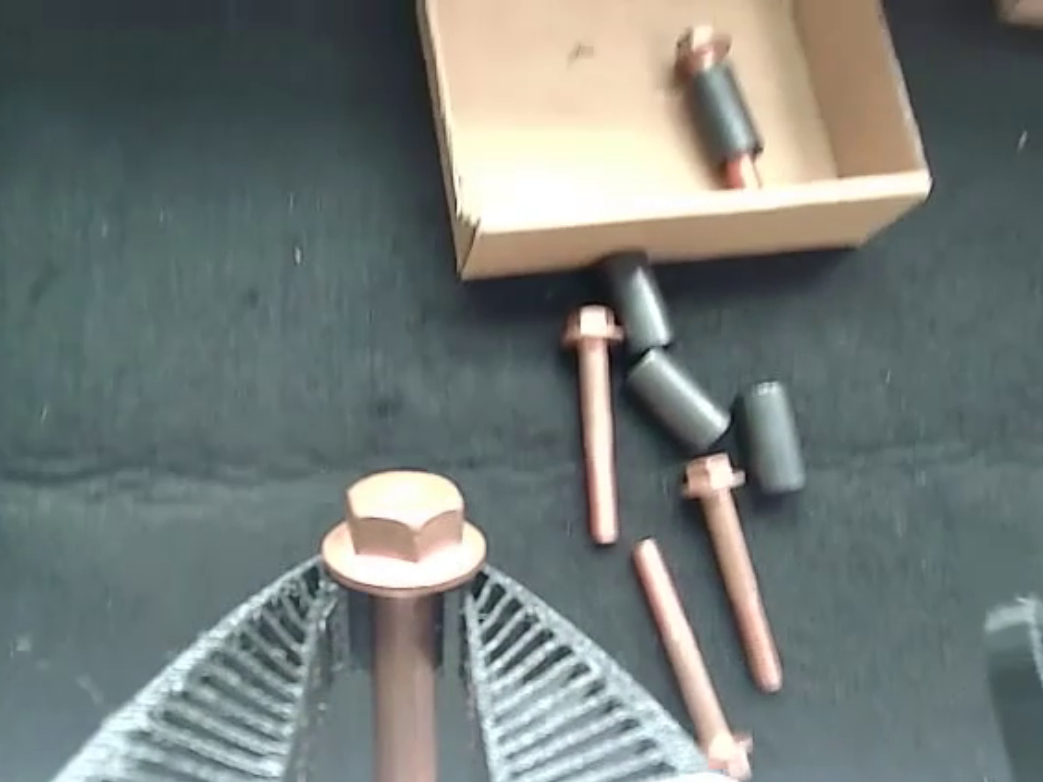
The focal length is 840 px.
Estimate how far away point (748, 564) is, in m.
0.269
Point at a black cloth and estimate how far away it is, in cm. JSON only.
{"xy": [184, 313], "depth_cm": 25.9}
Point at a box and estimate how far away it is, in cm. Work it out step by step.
Position in the image: (574, 161)
Edges: (439, 140), (907, 100)
Size in the image = sqrt((907 - 439)^2 + (140 - 100)^2) = 470 px
True size: about 14.9 cm
Distance from the camera = focal length * true size / size in the image = 840 * 14.9 / 470 = 26.6 cm
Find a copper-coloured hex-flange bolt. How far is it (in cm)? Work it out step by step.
Position in the image: (711, 476)
Edges: (703, 456), (780, 662)
Size in the image = sqrt((780 - 703)^2 + (662 - 456)^2) = 220 px
True size: about 7.1 cm
Distance from the camera = focal length * true size / size in the image = 840 * 7.1 / 220 = 27.1 cm
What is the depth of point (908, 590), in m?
0.286
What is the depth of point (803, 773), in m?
0.263
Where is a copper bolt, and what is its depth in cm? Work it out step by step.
Position in the image: (590, 331)
Edges: (589, 507), (593, 305)
Size in the image = sqrt((593 - 589)^2 + (507 - 305)^2) = 202 px
True size: about 6.5 cm
Distance from the camera = focal length * true size / size in the image = 840 * 6.5 / 202 = 27.0 cm
